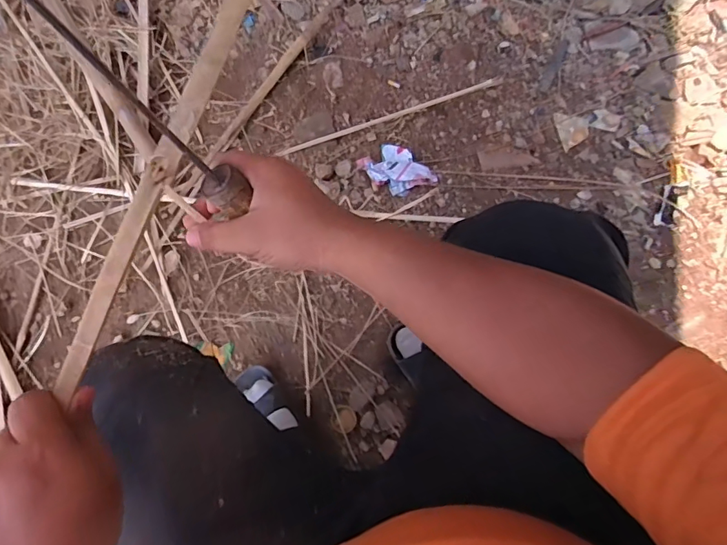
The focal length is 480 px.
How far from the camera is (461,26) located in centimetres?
94.7

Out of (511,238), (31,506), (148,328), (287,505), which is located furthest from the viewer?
(148,328)

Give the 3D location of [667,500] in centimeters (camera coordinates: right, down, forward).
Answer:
(16.1, 11.9, 27.9)

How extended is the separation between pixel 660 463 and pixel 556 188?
25.76 inches

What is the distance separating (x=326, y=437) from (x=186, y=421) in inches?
15.12

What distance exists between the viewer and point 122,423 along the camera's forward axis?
390 mm

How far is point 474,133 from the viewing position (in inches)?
35.42

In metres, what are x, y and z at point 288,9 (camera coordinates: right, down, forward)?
(-0.160, -0.564, 0.954)

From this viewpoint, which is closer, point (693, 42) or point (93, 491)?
point (93, 491)

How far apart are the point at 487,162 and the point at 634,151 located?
0.867 ft

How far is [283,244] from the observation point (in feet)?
1.077

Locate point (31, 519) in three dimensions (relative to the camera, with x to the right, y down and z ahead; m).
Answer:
(-0.187, 0.137, 0.274)

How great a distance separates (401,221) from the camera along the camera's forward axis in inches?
33.05

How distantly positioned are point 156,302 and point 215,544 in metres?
0.511

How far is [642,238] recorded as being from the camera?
0.841 metres

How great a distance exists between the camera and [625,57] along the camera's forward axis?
0.904 meters

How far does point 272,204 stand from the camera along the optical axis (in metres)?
0.329

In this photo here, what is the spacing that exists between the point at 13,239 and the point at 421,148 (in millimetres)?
778

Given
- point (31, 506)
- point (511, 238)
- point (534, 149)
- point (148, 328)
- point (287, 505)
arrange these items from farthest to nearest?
point (534, 149)
point (148, 328)
point (511, 238)
point (287, 505)
point (31, 506)

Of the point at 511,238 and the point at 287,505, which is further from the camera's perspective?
the point at 511,238

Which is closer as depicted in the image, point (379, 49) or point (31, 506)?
point (31, 506)

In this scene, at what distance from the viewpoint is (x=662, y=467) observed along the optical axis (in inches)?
11.13

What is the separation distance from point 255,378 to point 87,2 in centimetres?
86.6
